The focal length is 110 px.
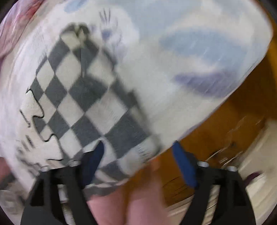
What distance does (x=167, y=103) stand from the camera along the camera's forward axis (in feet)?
0.695

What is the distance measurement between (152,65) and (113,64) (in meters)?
0.075

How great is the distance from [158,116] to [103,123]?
0.106m

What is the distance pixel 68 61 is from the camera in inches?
6.09

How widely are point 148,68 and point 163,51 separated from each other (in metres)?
0.049

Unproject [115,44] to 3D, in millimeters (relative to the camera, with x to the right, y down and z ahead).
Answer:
(-46, -137, 189)

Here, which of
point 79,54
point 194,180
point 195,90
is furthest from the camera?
point 195,90

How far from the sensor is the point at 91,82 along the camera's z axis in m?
0.173

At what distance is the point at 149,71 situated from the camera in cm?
20.0

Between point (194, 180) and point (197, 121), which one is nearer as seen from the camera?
point (194, 180)

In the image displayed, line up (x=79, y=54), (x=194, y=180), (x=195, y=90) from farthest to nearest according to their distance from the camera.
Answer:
(x=195, y=90)
(x=79, y=54)
(x=194, y=180)

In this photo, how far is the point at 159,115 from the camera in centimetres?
21.7

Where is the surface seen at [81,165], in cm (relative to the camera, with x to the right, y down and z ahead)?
(-4.6, 4.3, 7.3)

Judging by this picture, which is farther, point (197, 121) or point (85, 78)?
point (197, 121)

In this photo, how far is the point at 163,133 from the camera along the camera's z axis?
0.224 m

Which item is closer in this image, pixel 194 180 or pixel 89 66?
pixel 194 180

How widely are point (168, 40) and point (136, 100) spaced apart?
142mm

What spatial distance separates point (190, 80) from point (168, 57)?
6.5 centimetres

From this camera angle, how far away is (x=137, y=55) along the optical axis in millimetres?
193

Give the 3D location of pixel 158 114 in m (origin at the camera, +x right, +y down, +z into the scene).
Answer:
(0.040, 0.003, 0.216)

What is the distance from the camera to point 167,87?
0.673ft

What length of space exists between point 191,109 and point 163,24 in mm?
192

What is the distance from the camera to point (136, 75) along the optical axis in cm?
20.3
